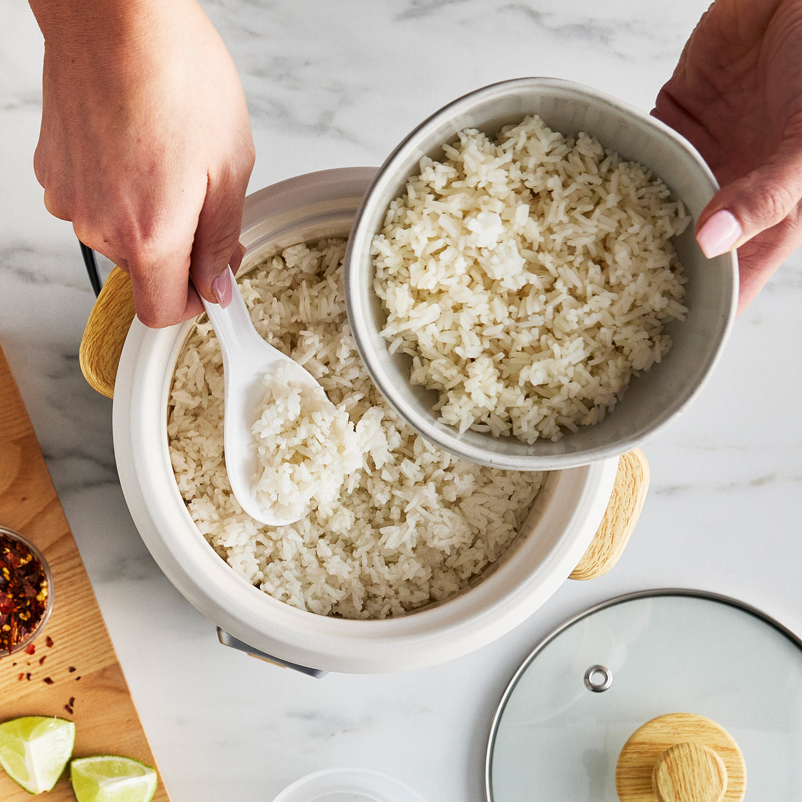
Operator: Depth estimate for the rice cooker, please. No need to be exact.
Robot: 48 centimetres.
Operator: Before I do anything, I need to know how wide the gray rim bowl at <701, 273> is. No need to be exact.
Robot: 15 centimetres.
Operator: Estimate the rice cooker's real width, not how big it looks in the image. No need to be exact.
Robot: 22 centimetres.
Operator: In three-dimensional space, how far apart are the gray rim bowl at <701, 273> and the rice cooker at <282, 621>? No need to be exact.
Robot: 22 centimetres.
